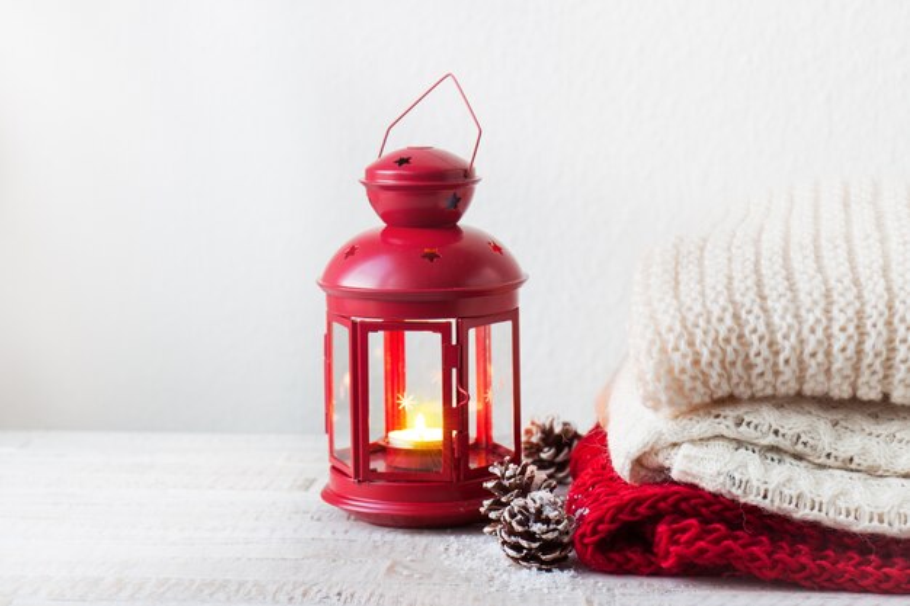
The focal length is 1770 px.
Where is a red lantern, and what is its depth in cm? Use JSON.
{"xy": [420, 345], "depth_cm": 109.0}
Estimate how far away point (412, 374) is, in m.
1.105
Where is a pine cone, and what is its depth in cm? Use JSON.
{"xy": [537, 531], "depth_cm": 100.1}
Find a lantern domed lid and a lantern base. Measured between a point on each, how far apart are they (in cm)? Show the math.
Lantern domed lid: pixel (422, 265), depth ≈ 106.8 cm
Lantern base: pixel (407, 502), depth ≈ 107.9 cm
Gap across the image ≈ 14.5 cm
Depth gap = 107.9 - 106.8 = 1.1 cm
Distance = √(gap across the image² + depth gap²) = √(14.5² + 1.1²) = 14.5 cm
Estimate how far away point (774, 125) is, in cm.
132.6
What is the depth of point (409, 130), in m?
1.363
